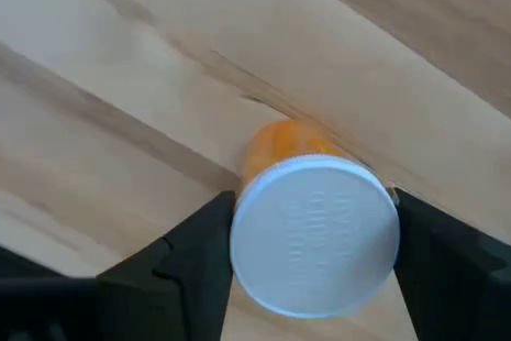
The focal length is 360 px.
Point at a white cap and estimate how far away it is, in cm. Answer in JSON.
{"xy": [313, 237], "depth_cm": 8.6}
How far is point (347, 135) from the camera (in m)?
0.169
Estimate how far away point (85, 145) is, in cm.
16.4
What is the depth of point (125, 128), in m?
0.163
